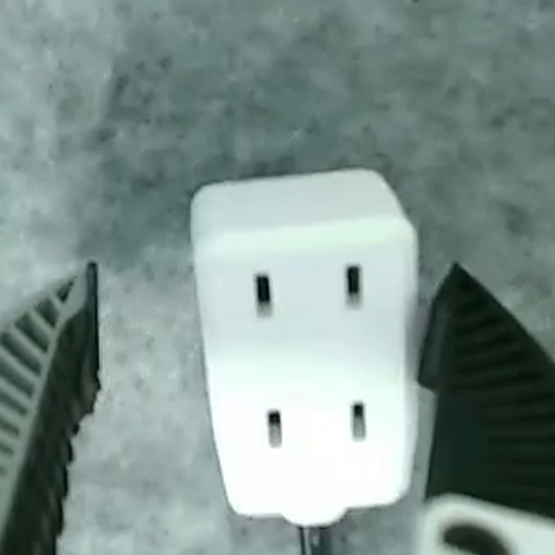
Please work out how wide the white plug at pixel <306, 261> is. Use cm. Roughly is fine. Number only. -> 3
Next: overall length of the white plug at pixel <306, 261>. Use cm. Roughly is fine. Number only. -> 5
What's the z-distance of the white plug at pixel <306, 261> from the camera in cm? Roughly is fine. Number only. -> 10
